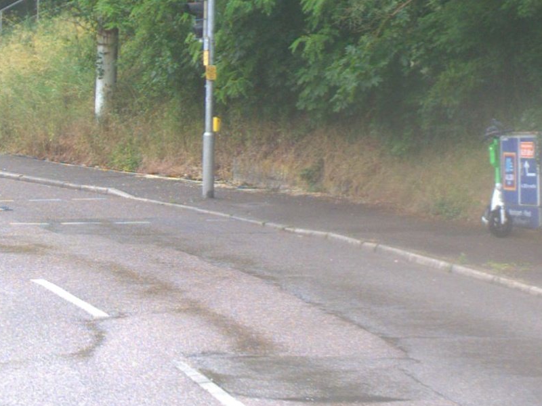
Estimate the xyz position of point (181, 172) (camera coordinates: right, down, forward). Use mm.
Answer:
(-1430, -473, 37057)

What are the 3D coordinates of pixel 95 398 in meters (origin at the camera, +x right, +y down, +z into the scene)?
(-0.97, 1.08, 12.88)

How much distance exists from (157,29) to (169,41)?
0.48 metres

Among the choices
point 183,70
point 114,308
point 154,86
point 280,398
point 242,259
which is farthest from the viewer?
point 154,86

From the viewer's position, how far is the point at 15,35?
47356 mm

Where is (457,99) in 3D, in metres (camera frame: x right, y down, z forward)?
(2.43, -1.34, 30.48)

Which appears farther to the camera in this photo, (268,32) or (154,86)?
(154,86)

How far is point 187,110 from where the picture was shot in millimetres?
38307

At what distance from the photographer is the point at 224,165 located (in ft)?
107

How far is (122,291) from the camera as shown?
1942 cm

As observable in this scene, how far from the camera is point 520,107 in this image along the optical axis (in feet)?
98.1

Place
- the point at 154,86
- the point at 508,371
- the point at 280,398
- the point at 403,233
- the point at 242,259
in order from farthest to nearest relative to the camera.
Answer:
1. the point at 154,86
2. the point at 403,233
3. the point at 242,259
4. the point at 508,371
5. the point at 280,398

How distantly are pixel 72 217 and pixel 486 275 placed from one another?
29.9ft

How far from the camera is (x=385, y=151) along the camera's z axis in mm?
33044

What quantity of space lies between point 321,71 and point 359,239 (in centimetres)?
738

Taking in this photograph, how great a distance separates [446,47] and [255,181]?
5.44 meters

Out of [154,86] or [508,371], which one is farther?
[154,86]

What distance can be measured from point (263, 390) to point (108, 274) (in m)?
7.90

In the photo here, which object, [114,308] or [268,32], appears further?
[268,32]

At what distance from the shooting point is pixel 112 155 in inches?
1572

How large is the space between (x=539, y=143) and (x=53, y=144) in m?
16.5

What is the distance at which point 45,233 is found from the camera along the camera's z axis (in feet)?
88.3

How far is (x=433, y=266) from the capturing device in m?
22.8
